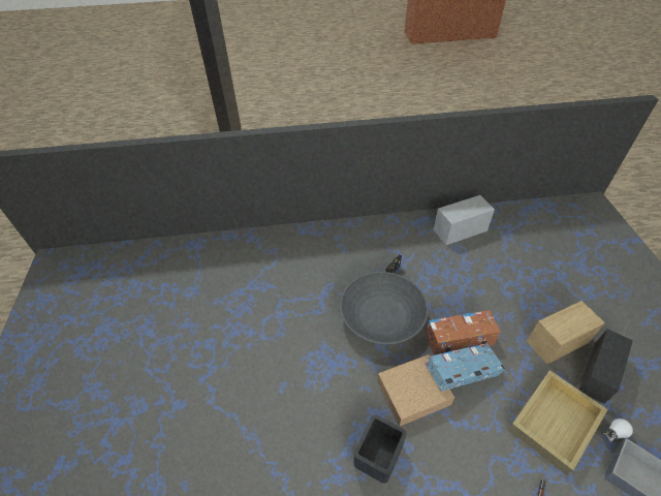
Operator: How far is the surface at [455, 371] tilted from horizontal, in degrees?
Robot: 16°
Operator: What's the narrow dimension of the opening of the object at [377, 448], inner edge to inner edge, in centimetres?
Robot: 4.7 cm
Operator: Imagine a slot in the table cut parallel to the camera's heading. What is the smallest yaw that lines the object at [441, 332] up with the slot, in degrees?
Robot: 80°
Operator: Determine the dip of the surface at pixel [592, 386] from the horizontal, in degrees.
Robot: 90°
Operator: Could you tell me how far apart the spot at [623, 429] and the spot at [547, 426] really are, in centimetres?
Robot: 11.0 cm
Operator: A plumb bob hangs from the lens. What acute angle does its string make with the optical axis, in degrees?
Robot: 42°
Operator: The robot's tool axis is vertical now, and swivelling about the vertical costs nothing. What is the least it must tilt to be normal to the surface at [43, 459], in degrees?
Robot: 0°
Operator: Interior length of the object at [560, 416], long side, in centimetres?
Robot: 11.3 cm
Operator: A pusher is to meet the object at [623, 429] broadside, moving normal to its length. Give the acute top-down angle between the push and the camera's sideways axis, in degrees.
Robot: 66°
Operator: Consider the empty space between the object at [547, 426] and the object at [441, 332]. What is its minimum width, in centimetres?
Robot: 9.8 cm
